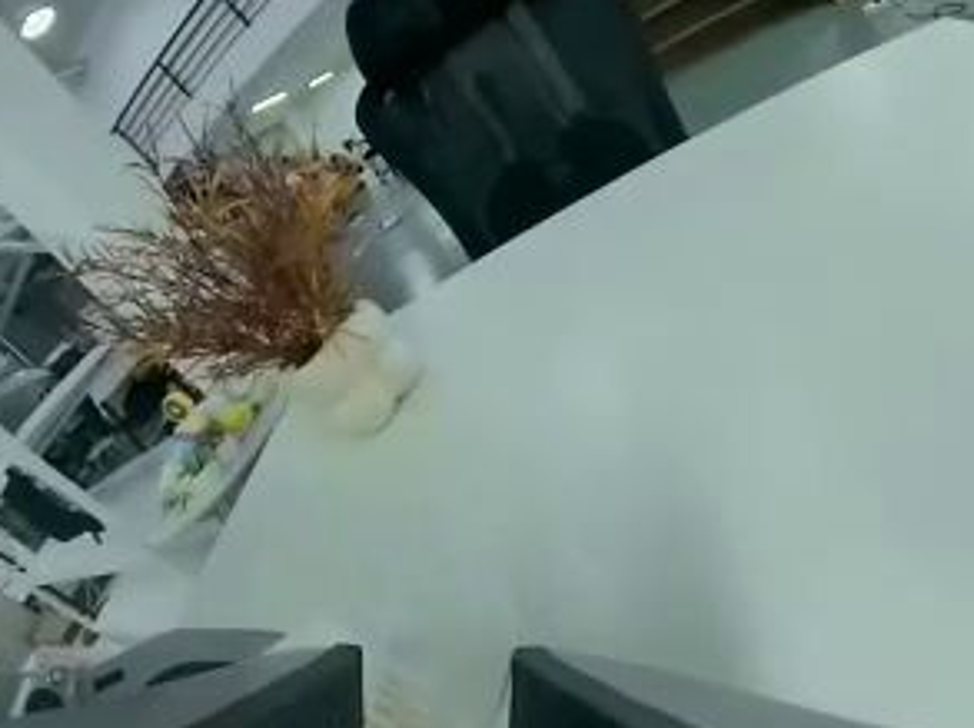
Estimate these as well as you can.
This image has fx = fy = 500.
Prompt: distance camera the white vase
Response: About 378 millimetres.

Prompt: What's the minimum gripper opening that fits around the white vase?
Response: The white vase: about 83 millimetres.

